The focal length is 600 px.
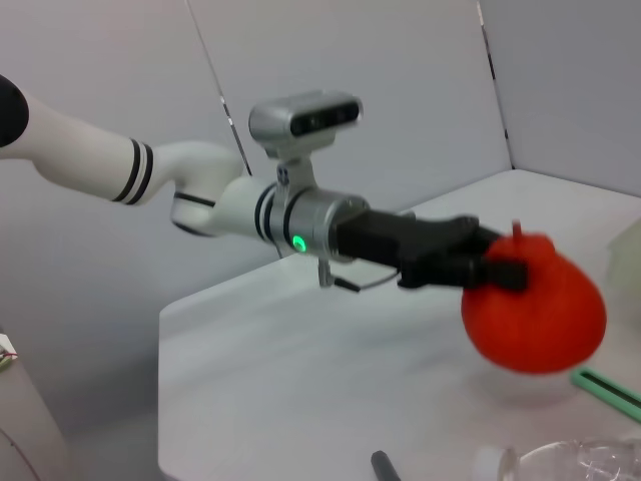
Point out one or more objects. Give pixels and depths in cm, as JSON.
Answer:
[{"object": "orange", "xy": [536, 313], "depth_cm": 39.1}]

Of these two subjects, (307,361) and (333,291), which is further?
(333,291)

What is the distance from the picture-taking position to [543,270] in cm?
39.4

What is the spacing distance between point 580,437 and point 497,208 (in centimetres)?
46.8

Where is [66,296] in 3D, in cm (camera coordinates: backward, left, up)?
(-84.9, 36.2, -7.5)

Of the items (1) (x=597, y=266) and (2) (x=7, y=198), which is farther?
(2) (x=7, y=198)

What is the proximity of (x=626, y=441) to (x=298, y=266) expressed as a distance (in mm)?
542

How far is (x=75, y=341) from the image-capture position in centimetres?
87.2

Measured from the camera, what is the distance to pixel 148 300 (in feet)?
2.912

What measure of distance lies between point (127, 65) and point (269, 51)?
0.613ft

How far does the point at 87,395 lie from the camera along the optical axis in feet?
2.950

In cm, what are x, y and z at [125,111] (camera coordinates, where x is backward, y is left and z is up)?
(-80.5, 26.6, 17.2)

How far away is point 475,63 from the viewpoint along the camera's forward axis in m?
0.909

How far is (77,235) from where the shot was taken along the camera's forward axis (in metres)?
0.830

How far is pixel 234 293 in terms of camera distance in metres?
0.843

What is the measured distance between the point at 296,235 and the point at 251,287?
1.191 ft

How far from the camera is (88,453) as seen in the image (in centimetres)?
92.7

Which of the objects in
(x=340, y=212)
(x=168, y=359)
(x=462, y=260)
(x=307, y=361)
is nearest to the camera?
(x=462, y=260)
